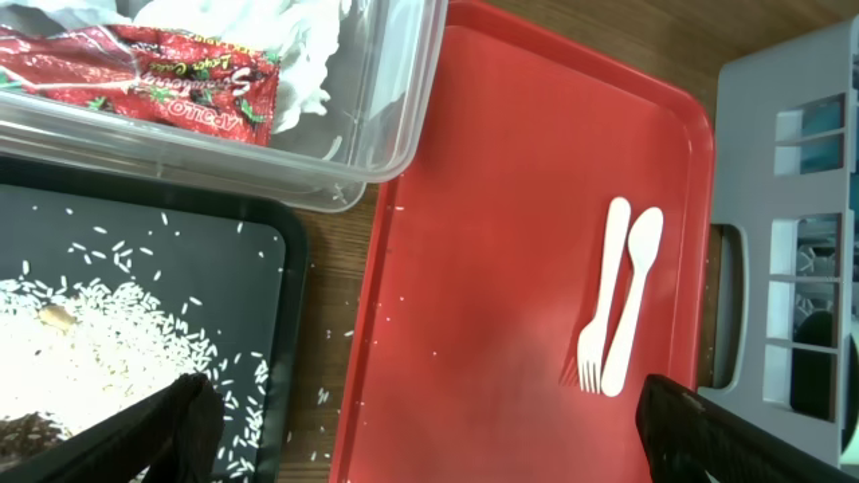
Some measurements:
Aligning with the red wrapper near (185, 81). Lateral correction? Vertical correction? 12.4 cm to the left, 5.0 cm up
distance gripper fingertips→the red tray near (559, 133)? ~29.7 cm
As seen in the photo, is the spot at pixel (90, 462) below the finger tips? yes
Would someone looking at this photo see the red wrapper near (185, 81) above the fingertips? yes
